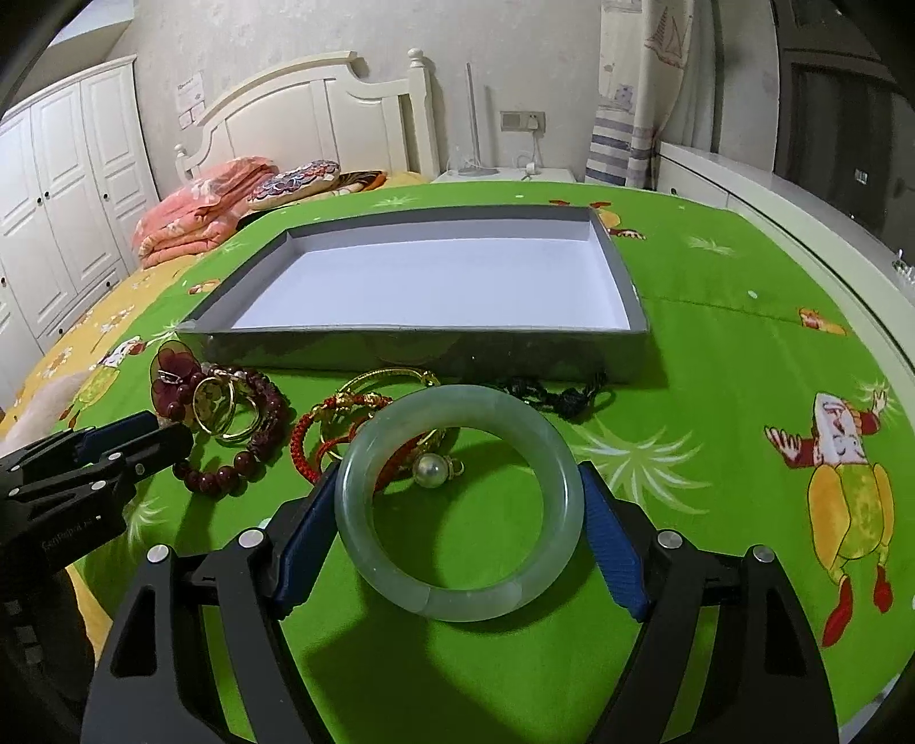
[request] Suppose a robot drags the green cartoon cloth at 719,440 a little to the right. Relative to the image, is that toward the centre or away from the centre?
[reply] away from the centre
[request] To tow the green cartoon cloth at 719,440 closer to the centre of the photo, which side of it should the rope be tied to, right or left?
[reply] left
